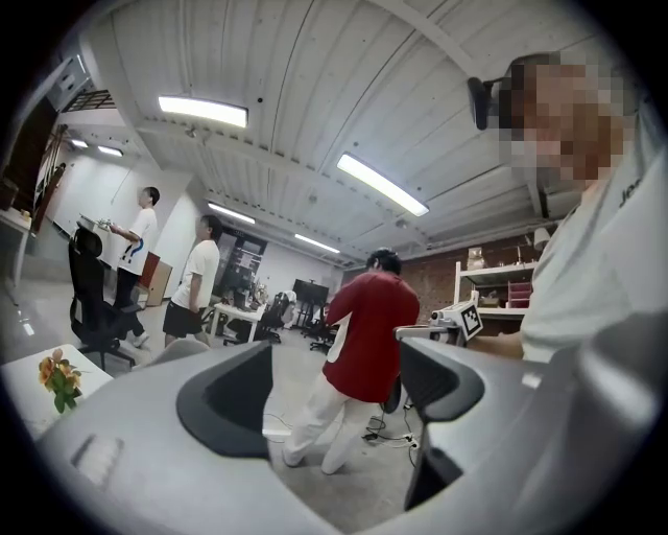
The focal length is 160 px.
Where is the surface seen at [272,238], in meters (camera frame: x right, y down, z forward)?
(-1.975, -0.766, 4.581)

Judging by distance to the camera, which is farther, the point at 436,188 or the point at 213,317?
the point at 213,317

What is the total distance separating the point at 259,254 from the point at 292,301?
7.012 ft

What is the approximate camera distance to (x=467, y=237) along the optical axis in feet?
7.102

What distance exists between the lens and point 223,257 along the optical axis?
4399 millimetres

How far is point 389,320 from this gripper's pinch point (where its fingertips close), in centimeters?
72.0

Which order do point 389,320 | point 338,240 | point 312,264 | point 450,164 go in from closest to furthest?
point 389,320 → point 450,164 → point 338,240 → point 312,264

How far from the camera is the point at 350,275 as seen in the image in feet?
16.694

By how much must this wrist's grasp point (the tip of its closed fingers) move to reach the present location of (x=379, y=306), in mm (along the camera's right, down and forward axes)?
(202, 162, 645)

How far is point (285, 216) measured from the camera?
3.779m

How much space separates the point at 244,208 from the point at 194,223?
4.692 ft

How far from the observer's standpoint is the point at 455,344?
0.836 ft

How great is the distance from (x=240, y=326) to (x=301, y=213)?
8.479 feet

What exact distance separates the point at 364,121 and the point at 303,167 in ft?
3.526

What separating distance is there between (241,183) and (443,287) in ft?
14.133

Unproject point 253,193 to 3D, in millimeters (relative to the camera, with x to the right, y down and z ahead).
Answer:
(-1835, -1524, 3018)

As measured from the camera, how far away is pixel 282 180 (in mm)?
2441

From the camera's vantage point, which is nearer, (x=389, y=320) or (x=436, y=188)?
(x=389, y=320)

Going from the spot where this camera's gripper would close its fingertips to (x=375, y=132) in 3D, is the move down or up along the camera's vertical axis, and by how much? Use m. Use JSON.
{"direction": "up", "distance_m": 1.424}

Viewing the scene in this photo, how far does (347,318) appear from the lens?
0.800 m

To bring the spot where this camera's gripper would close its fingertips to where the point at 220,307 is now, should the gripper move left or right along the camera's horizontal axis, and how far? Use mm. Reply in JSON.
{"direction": "left", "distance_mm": 1459}

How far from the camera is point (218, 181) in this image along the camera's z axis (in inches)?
107.23

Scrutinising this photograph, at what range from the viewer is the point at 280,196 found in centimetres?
295.2

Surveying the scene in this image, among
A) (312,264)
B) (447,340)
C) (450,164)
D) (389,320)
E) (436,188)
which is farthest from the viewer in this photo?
(312,264)

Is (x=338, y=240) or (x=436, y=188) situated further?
(x=338, y=240)

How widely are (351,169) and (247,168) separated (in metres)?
1.980

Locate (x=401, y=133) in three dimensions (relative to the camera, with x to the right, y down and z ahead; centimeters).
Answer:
(64.8, -132.6, 125.6)
